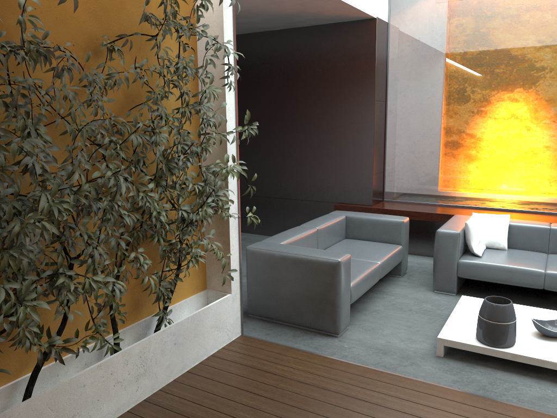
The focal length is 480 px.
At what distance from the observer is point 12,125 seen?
2.45 m

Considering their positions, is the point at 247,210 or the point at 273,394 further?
the point at 247,210

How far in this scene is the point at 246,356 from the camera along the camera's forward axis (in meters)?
3.61

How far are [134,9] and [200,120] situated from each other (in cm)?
92

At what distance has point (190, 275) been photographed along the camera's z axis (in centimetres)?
376

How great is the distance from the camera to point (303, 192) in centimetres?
698

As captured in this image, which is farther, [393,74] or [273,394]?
[393,74]

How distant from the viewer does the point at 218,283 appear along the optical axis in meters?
3.87

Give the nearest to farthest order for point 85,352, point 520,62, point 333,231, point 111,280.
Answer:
point 111,280, point 85,352, point 333,231, point 520,62

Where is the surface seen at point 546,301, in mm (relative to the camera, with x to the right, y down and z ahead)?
(2592, 896, 4659)

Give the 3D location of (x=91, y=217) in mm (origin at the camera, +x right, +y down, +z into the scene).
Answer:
(-933, 45, 2409)

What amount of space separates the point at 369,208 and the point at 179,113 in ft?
12.4

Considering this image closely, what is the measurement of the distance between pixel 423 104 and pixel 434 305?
9.67 ft

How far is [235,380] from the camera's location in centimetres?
328

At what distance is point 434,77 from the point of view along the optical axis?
6.26 meters

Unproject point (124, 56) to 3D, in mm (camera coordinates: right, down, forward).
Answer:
(-965, -955, 3030)

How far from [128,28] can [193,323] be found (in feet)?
6.63

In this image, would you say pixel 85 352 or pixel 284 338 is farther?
pixel 284 338

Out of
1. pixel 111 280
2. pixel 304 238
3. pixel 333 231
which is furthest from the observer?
pixel 333 231

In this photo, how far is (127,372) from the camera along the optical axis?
2934 millimetres

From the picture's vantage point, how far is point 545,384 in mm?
3215

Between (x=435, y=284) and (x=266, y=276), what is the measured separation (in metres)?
1.86

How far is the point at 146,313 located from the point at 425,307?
259cm
